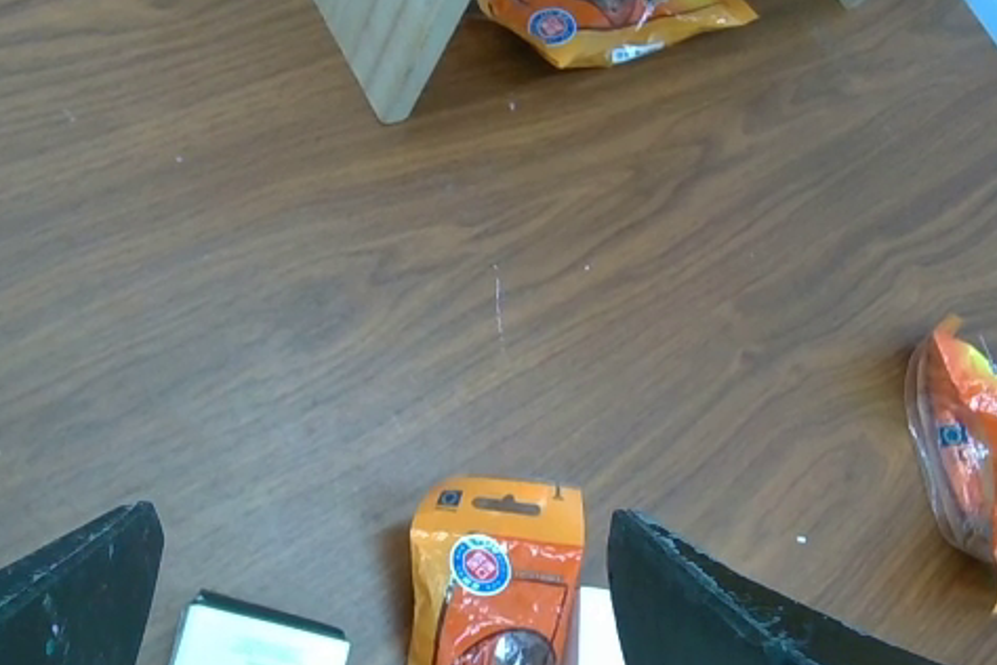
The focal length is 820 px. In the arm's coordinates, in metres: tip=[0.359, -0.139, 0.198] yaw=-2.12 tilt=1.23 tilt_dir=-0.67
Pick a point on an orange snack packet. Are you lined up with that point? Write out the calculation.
Orange snack packet: at (981, 438)
Spot straight below the gripper: (264, 612)
Error right in the image ≈ 0.383 m
Error up in the image ≈ 0.103 m
Image right, in the arm's axes = (cos(yaw), sin(yaw)) = (cos(-2.12), sin(-2.12)) = (-0.522, -0.853)
Image up, in the arm's axes = (-sin(yaw), cos(yaw)) = (0.853, -0.522)
Move = error right · image right + error up · image up = 0.383 · (-0.522, -0.853) + 0.103 · (0.853, -0.522) = (-0.112, -0.380) m
Target = tip + move = (0.359, -0.139) + (-0.112, -0.380) = (0.247, -0.519) m
Length of the move = √((-0.112)² + (-0.380)²) = 0.396 m
Lined up (within 0.02 m)? 0.396 ≥ 0.02, so no
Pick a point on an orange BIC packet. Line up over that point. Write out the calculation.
Orange BIC packet: at (499, 543)
Spot straight below the gripper: (264, 612)
Error right in the image ≈ 0.091 m
Error up in the image ≈ 0.030 m
Image right, in the arm's axes = (cos(yaw), sin(yaw)) = (cos(-2.12), sin(-2.12)) = (-0.522, -0.853)
Image up, in the arm's axes = (-sin(yaw), cos(yaw)) = (0.853, -0.522)
Move = error right · image right + error up · image up = 0.091 · (-0.522, -0.853) + 0.030 · (0.853, -0.522) = (-0.022, -0.093) m
Target = tip + move = (0.359, -0.139) + (-0.022, -0.093) = (0.337, -0.232) m
Length of the move = √((-0.022)² + (-0.093)²) = 0.096 m
Already lined up (within 0.02 m)? 0.096 ≥ 0.02, so no
